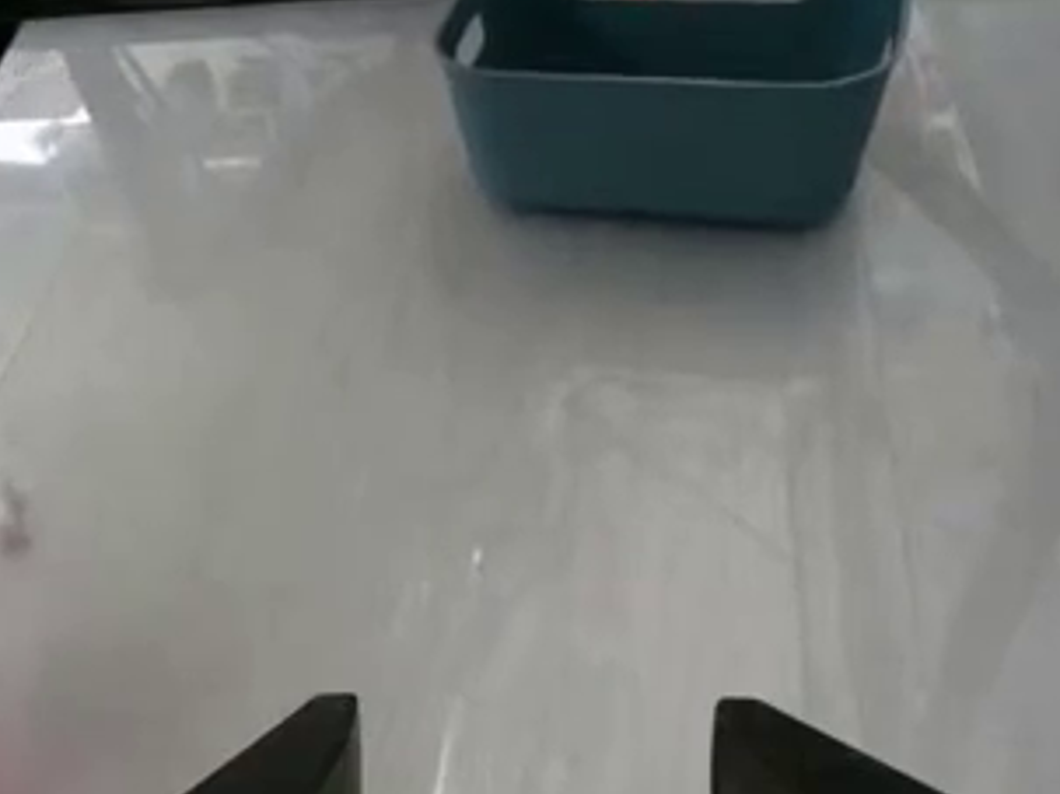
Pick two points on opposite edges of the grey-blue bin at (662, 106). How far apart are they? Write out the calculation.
True size ≈ 13.8 cm
Edges: (449, 81), (882, 86)
Size in the image = √((882 − 449)² + (86 − 81)²) = 433 px
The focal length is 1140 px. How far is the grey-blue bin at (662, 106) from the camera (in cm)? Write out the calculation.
Depth = focal length × true size ÷ size in the image = 1140 × 13.8 ÷ 433 = 36.3 cm
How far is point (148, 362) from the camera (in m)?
0.392
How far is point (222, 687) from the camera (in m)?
0.302
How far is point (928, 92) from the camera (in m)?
0.441
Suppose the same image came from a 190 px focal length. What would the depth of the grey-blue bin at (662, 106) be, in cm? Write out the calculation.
Depth = focal length × true size ÷ size in the image = 190 × 13.8 ÷ 433 = 6.1 cm
